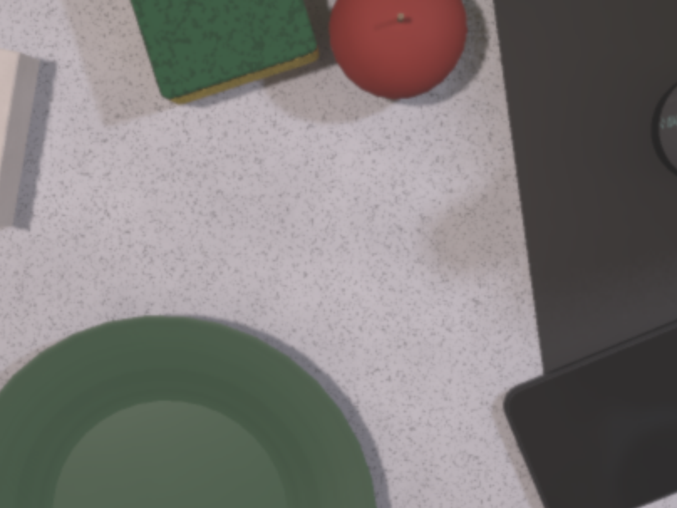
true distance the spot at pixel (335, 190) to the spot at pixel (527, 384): 13.1 cm
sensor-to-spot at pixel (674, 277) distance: 52.5 cm
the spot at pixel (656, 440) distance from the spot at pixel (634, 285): 7.5 cm
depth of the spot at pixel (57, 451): 53.0 cm
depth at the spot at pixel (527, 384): 52.2 cm
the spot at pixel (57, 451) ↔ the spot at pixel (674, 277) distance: 31.2 cm
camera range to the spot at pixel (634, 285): 52.6 cm
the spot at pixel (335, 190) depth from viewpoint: 52.6 cm
